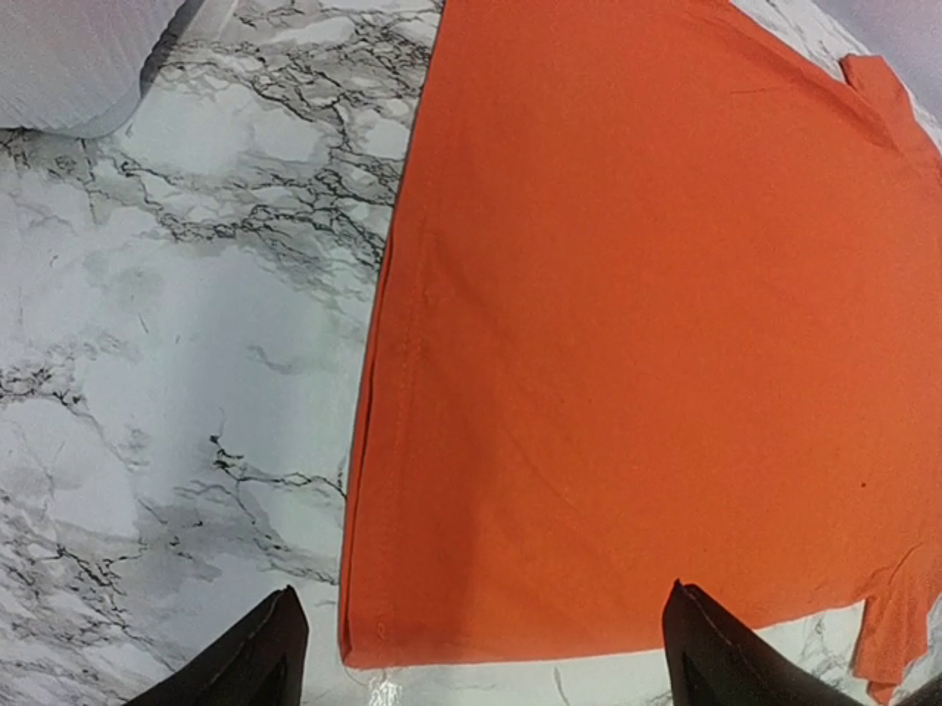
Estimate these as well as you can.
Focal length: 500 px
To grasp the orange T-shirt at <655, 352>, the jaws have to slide right.
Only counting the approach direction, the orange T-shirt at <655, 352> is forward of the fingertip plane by 147 mm.
